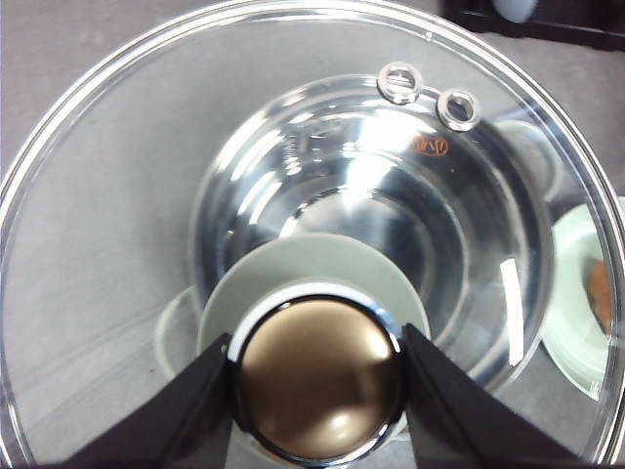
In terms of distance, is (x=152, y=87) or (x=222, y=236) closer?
(x=222, y=236)

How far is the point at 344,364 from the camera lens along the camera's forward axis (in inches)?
3.82

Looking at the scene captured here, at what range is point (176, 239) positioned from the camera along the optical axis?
0.42 metres

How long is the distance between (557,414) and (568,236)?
17.1 centimetres

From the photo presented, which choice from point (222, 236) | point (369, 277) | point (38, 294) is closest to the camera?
point (369, 277)

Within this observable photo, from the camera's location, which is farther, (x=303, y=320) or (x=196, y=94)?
(x=196, y=94)

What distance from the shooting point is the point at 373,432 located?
7.6 cm

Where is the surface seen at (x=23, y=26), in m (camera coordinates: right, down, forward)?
(-0.314, -0.216, 0.461)

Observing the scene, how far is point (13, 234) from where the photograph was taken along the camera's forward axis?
0.513ft

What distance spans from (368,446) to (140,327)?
0.38 m

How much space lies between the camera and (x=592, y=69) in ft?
1.63

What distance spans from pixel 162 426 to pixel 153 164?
0.41 meters

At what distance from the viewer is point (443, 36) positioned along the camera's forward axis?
0.497ft

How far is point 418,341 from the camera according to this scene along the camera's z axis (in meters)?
0.10

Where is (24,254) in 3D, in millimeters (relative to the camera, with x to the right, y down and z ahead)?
(-277, 19, 411)

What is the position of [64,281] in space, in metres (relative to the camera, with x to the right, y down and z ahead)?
(-0.238, 0.044, 0.409)

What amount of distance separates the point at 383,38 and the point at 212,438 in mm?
483

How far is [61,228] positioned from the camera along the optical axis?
1.373 feet

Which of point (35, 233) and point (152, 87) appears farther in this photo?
point (152, 87)

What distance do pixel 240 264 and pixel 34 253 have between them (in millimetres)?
379

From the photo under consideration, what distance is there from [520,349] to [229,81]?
14.48 inches

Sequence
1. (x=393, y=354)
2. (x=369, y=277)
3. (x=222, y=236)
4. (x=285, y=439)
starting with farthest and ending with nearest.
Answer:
(x=222, y=236) → (x=369, y=277) → (x=393, y=354) → (x=285, y=439)

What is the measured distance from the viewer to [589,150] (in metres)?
0.16
